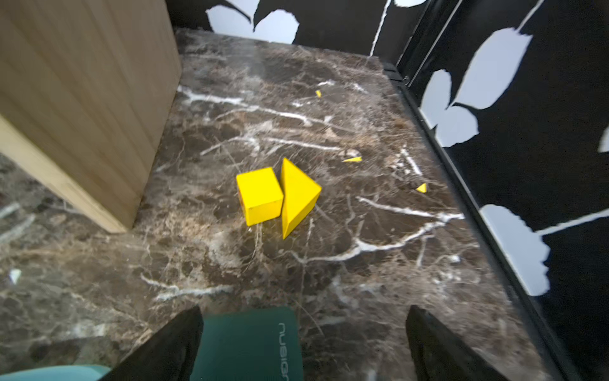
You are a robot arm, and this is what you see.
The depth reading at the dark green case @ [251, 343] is five inches.
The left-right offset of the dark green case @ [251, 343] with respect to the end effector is one inch to the left.
